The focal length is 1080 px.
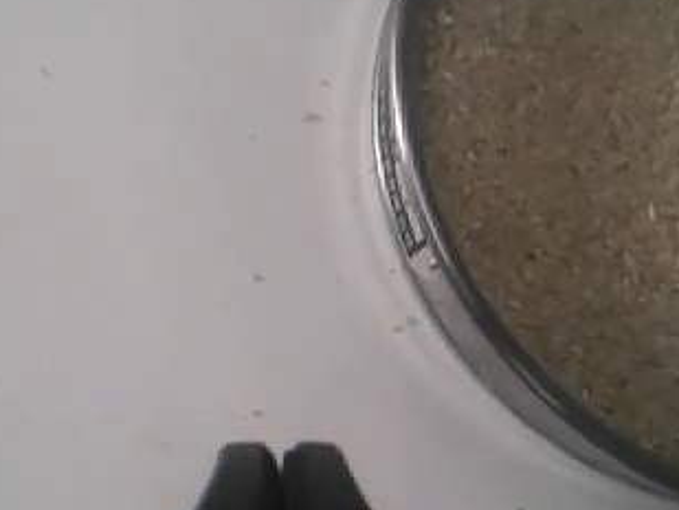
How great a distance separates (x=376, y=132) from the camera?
28.0 centimetres

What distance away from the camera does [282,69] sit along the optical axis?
29.6 centimetres

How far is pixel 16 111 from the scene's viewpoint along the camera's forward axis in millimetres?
278

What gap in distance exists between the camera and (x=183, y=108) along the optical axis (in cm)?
28.8

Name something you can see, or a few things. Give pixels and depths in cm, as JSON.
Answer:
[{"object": "sieve", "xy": [409, 229], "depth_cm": 26.4}]

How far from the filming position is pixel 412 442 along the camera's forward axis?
0.28 meters

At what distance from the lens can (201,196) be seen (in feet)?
0.93

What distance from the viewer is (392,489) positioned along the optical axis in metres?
0.28

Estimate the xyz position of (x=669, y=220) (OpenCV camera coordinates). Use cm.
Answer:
(8.8, -0.9, 29.9)

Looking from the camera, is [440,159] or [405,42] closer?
[405,42]

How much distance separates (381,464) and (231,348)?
4.8 cm

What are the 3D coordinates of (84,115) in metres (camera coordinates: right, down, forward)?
(-0.067, -0.037, 0.281)

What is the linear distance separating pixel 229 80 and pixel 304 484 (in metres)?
0.20

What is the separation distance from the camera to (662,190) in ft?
0.99

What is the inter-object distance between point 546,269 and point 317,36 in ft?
0.29

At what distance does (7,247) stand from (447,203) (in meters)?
0.11

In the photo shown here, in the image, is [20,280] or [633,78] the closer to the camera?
[20,280]

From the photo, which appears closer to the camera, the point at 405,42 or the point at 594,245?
the point at 405,42
